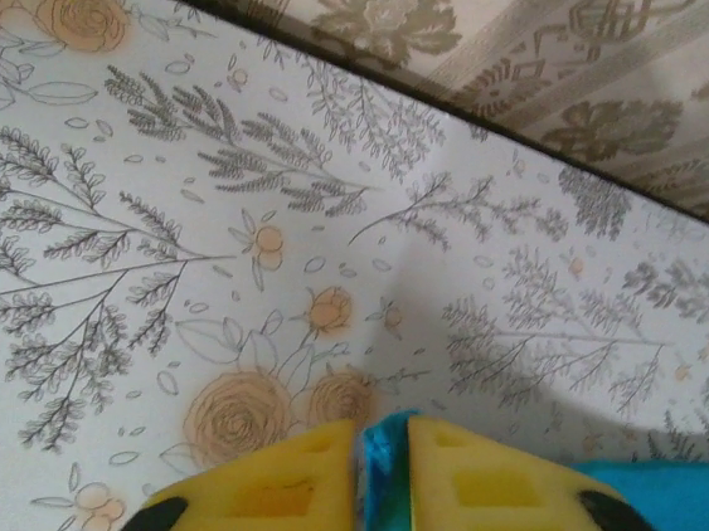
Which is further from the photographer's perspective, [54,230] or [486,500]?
[54,230]

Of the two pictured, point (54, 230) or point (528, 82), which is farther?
point (528, 82)

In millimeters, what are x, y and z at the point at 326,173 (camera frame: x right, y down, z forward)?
(-12, -40, 212)

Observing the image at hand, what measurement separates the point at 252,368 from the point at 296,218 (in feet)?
0.205

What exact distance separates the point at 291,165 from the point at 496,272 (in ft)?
0.374

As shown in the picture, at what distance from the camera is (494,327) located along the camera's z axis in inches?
9.44

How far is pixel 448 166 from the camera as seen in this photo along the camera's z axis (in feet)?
0.780

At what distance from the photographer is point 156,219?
183 millimetres

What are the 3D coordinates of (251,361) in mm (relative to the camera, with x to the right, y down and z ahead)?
(-40, 37, 192)

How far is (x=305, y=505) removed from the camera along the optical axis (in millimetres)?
65

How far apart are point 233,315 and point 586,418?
7.68 inches

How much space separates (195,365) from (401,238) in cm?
10.2

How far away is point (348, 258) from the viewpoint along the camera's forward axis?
21.2 centimetres

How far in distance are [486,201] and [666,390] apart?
168 millimetres

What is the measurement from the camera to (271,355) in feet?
0.640

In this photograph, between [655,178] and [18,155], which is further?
[655,178]

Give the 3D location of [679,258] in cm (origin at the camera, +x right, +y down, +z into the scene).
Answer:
(20.8, -0.4, 30.4)

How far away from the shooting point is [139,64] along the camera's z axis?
18.5 centimetres

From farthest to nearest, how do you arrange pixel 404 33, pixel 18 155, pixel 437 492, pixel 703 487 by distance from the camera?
pixel 703 487 → pixel 404 33 → pixel 18 155 → pixel 437 492

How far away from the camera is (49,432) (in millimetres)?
164

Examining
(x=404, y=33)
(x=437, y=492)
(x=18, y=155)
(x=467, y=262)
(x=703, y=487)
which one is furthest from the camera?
(x=703, y=487)

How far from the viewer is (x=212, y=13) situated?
0.214 meters

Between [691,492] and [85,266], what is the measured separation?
0.326m
